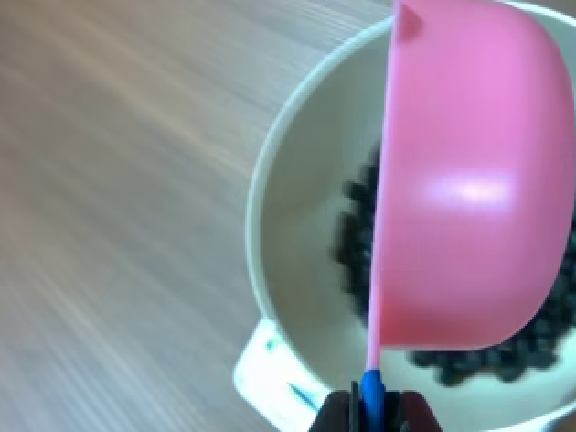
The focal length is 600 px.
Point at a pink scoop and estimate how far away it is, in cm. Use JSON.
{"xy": [480, 152], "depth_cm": 8.8}
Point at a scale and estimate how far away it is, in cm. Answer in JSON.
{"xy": [280, 388], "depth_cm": 32.0}
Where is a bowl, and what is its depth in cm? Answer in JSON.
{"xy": [324, 130], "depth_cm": 27.1}
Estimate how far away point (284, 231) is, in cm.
26.0
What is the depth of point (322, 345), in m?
0.242
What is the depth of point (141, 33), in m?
0.458
